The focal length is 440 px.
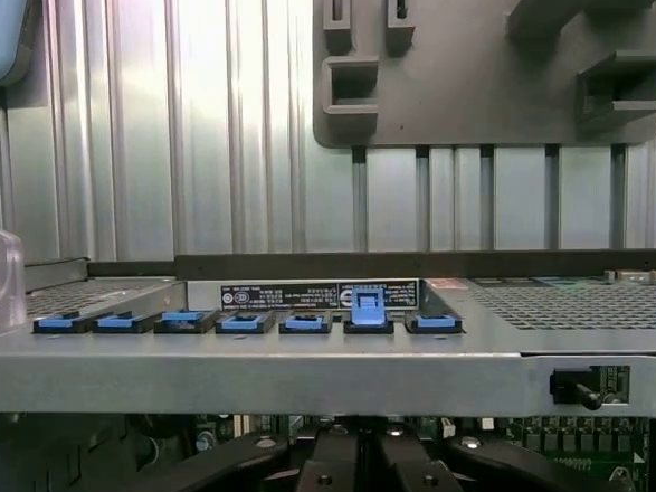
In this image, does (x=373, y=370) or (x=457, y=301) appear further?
(x=457, y=301)

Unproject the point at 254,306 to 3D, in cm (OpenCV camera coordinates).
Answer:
(-4.5, 3.7, 26.9)

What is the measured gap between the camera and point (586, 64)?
260 mm

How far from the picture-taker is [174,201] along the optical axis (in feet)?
0.939

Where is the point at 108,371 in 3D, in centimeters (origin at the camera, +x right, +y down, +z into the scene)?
(-5.9, 3.4, 11.8)

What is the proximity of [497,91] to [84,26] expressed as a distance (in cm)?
26.5

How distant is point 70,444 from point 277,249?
15.2 cm

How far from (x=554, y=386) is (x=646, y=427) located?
0.672 feet

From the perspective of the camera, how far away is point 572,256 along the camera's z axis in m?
0.256

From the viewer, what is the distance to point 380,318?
0.141 metres

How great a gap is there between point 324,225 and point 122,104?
15.3 cm

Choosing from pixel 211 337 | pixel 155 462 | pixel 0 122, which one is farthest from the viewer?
pixel 0 122

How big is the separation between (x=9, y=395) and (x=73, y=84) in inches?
9.24

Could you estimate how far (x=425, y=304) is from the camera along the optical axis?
245mm

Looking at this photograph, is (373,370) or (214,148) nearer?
(373,370)

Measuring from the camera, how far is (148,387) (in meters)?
0.117

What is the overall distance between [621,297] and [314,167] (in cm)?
17.9

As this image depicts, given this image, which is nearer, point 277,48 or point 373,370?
point 373,370

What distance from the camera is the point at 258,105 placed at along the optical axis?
280 millimetres

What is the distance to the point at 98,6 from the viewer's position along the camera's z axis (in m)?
0.283

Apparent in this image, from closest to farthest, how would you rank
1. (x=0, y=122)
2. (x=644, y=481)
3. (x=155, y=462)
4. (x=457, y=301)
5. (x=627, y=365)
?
(x=627, y=365) < (x=457, y=301) < (x=155, y=462) < (x=644, y=481) < (x=0, y=122)

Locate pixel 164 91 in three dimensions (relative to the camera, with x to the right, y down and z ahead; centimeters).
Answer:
(-10.5, -9.9, 28.3)

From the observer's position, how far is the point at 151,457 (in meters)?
0.229
